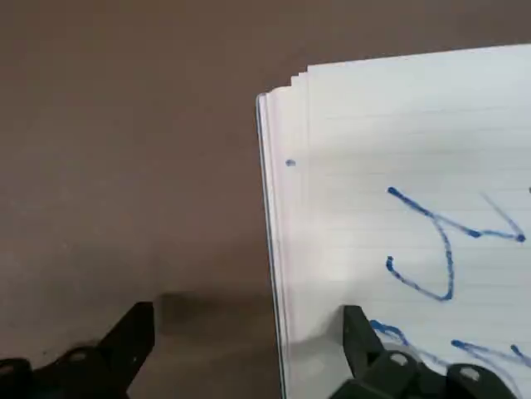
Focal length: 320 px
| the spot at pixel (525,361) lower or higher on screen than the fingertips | lower |
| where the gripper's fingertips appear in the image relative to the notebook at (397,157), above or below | below |
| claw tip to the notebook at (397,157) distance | 97mm |
